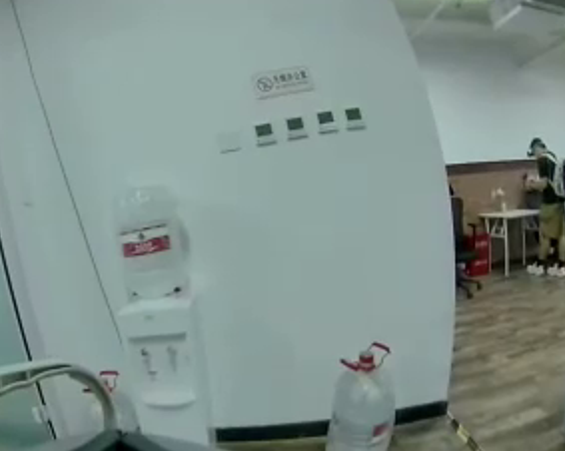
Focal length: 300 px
the surface at 162,132 depth (from camera) (metres)	1.24
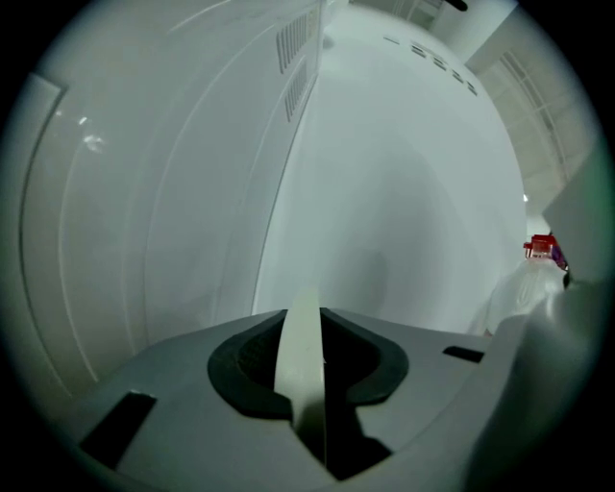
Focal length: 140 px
the surface at 406,233 depth (from camera) (metres)	0.24
